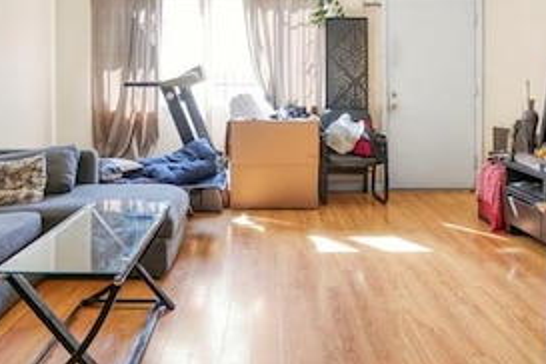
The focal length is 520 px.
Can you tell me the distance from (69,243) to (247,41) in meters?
3.45

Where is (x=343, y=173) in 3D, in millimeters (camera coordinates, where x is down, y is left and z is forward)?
(-130, -685, 5165)

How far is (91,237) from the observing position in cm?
238

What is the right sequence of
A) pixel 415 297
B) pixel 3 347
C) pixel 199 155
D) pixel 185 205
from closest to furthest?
pixel 3 347 → pixel 415 297 → pixel 185 205 → pixel 199 155

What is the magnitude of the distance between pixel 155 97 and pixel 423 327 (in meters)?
3.65

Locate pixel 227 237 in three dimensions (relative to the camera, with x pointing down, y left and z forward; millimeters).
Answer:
(366, 341, 3960)

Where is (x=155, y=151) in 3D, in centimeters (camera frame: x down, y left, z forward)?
(-36, 123, 545)

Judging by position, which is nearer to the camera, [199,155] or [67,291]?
[67,291]

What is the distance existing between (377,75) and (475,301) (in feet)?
9.81

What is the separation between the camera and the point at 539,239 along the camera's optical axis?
371 centimetres

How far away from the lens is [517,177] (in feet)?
13.2

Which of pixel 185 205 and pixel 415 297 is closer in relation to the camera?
pixel 415 297

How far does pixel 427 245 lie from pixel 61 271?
263cm

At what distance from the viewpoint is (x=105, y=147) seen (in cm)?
543

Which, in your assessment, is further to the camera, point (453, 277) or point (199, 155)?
point (199, 155)

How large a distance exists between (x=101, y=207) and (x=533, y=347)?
2.24 meters

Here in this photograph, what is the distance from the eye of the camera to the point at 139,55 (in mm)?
5201

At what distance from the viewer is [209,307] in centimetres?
279

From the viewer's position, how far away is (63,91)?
5.39 m

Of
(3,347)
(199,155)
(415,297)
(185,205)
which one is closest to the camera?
(3,347)

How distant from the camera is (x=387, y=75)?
527 cm

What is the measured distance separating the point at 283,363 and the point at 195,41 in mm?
3817

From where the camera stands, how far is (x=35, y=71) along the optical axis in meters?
4.87
